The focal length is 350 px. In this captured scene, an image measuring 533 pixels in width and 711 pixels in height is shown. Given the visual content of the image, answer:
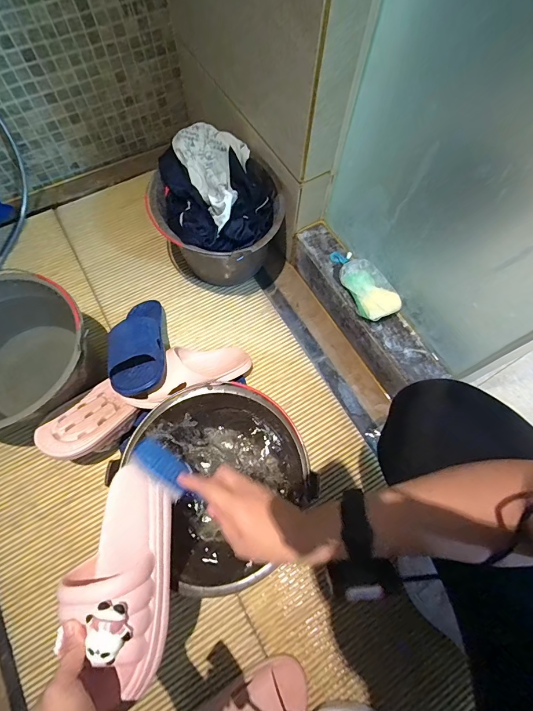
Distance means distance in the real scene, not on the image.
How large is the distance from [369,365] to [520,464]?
0.443 meters

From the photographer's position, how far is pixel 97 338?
75.8 centimetres

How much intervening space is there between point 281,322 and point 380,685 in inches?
25.99

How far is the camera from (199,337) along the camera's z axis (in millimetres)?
781

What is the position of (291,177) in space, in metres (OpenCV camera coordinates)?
(0.048, -0.341, 0.665)

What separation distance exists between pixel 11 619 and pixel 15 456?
0.268 meters

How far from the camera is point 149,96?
88.9cm

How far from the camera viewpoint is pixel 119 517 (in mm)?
444

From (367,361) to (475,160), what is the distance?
16.69 inches

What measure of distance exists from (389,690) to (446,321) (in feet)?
1.983

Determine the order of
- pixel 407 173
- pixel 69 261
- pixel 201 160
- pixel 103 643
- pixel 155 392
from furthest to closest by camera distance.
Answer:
pixel 69 261, pixel 201 160, pixel 155 392, pixel 407 173, pixel 103 643

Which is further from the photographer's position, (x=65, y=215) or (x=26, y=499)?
(x=65, y=215)

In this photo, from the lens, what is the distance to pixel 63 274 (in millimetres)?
824

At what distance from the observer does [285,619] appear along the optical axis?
587 millimetres

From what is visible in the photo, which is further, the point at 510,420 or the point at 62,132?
the point at 62,132

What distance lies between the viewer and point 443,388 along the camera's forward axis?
43.8 cm

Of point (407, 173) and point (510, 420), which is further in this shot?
point (407, 173)

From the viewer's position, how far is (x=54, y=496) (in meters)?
0.650

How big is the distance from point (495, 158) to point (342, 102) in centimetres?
27.0

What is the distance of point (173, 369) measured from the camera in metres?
0.638

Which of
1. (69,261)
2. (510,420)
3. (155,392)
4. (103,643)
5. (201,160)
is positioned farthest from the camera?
(69,261)

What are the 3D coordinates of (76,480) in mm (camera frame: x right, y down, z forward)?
(-364, 239, 664)

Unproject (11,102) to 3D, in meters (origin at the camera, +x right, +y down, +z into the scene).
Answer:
(-0.558, -0.552, 0.759)
